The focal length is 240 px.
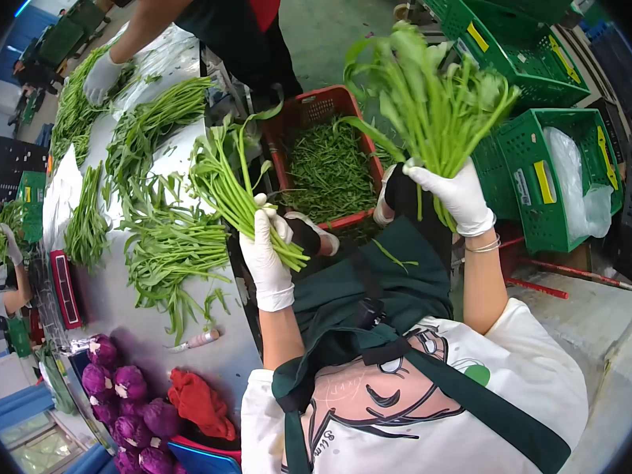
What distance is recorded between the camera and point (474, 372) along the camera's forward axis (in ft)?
0.559

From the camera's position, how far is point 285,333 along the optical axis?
0.332m

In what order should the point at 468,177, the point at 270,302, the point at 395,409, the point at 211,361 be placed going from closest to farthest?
the point at 395,409 → the point at 468,177 → the point at 270,302 → the point at 211,361

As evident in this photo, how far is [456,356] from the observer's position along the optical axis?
0.199 metres

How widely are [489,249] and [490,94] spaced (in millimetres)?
197

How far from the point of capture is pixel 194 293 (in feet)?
1.513

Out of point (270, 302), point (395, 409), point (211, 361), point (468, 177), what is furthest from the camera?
point (211, 361)

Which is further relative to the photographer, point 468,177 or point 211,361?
point 211,361

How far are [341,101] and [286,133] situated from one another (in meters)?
0.324

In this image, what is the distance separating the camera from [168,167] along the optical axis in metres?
0.449

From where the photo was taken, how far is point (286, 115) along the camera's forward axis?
41.27 inches

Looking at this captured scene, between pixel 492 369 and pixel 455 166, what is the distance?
222mm

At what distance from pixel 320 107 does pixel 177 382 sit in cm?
122.0

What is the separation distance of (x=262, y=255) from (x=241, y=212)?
0.064m

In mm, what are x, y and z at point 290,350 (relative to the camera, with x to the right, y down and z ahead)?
(-38, 171, 338)

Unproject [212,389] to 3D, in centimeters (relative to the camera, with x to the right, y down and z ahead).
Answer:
(-24.4, 36.0, 45.3)

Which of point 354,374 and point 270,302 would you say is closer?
point 354,374

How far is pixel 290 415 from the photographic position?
0.231 meters

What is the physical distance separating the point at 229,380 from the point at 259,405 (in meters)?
0.215

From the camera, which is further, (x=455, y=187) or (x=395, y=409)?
(x=455, y=187)

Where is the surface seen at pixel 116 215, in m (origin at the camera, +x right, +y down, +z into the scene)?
(-0.534, -0.060, 0.485)

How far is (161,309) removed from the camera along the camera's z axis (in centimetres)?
47.1

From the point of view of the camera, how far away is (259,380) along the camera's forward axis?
323 mm
